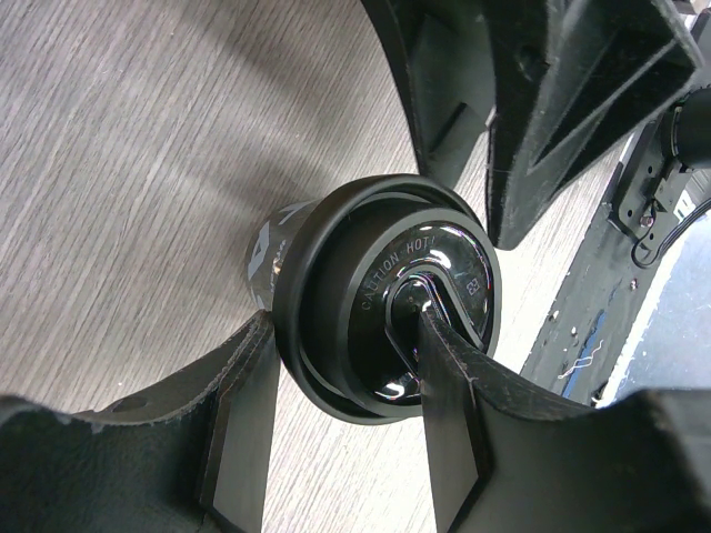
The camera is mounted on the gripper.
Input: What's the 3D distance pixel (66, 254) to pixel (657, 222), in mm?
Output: Estimated: 414 mm.
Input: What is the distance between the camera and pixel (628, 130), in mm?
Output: 140 mm, roughly.
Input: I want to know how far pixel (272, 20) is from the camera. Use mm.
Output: The camera is 202 mm from pixel (272, 20).
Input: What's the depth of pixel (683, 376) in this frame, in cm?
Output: The depth is 45 cm.
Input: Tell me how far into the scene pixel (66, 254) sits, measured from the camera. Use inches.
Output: Pixel (66, 254) sits about 7 in away.
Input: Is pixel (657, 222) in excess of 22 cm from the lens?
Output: Yes.
